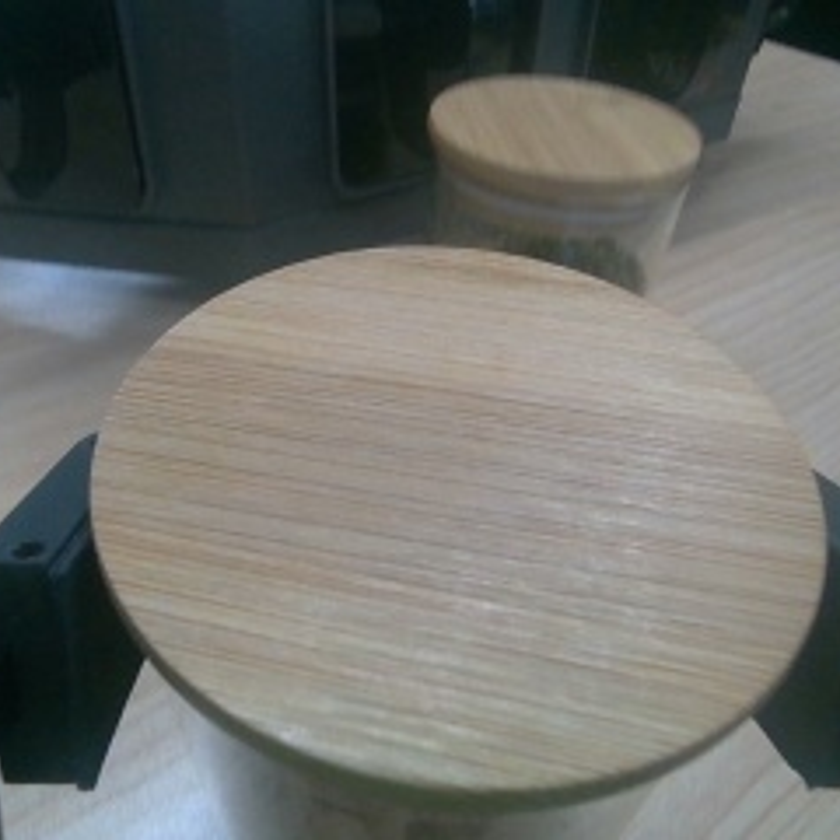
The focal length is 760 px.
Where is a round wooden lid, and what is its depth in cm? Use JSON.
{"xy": [551, 138], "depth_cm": 18.3}
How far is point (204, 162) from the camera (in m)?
0.229
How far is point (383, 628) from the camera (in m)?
0.056
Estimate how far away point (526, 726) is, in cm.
5.2
